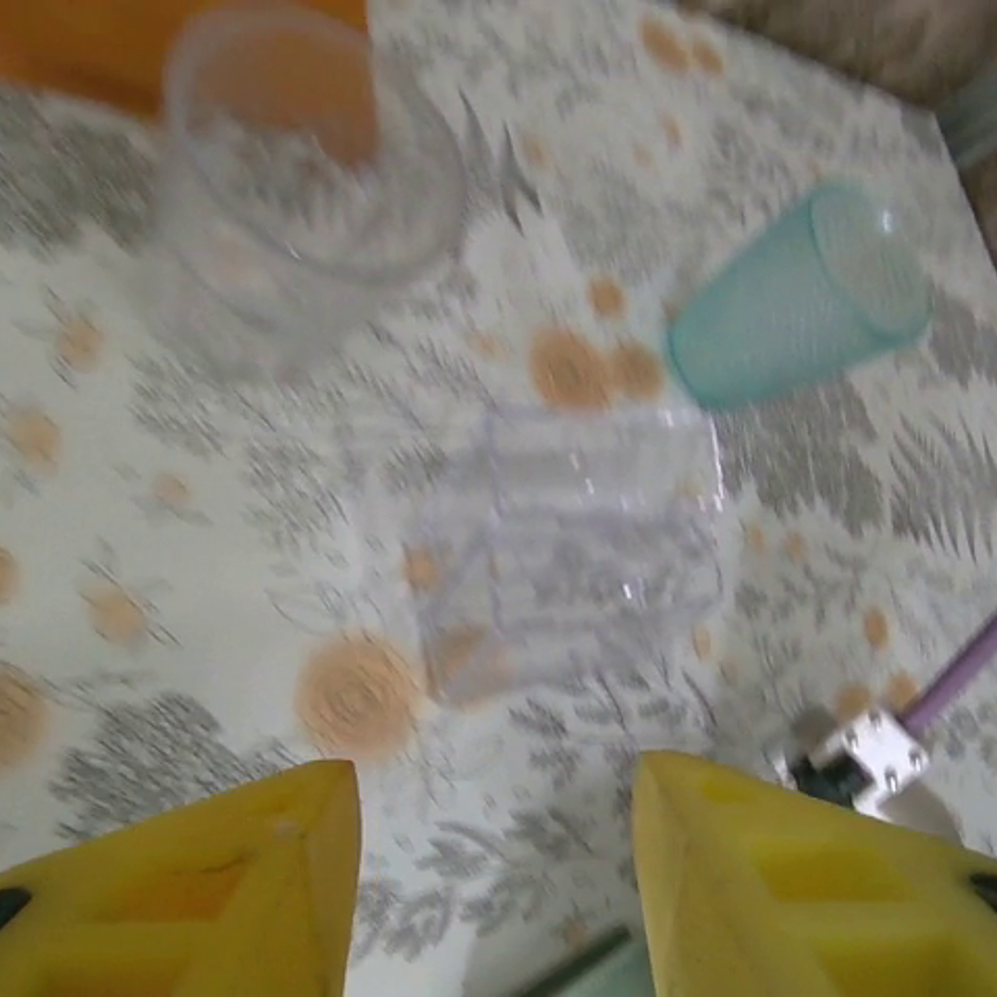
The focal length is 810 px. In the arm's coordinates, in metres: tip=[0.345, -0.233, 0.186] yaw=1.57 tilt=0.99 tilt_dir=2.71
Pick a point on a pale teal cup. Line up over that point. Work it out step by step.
Pale teal cup: pixel (823, 295)
Going straight down, the gripper lands at: (178, 833)
Offset right in the picture ≈ 0.195 m
Offset up in the picture ≈ 0.192 m
Picture right, in the arm's axes = (cos(yaw), sin(yaw)) = (cos(1.57), sin(1.57)) = (0.001, 1.000)
Picture up, in the arm's axes = (-sin(yaw), cos(yaw)) = (-1.000, 0.001)
Move = offset right × picture right + offset up × picture up = 0.195 × (0.001, 1.000) + 0.192 × (-1.000, 0.001) = (-0.192, 0.195) m
Target = tip + move = (0.345, -0.233) + (-0.192, 0.195) = (0.153, -0.038) m
Distance to move = √((-0.192)² + 0.195²) = 0.274 m
Lined up already (within 0.02 m)? 0.274 ≥ 0.02, so no
